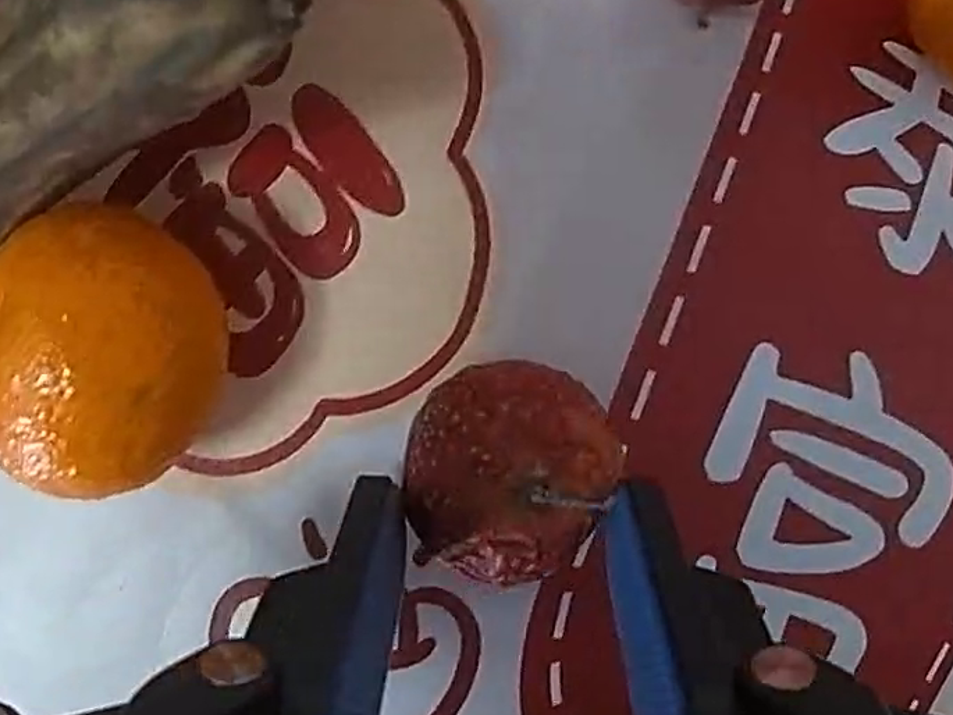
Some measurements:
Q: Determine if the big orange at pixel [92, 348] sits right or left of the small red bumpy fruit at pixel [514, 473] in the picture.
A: left
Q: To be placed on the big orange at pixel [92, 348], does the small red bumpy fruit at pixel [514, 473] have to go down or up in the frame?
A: up
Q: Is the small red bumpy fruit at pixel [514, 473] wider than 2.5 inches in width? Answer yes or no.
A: no
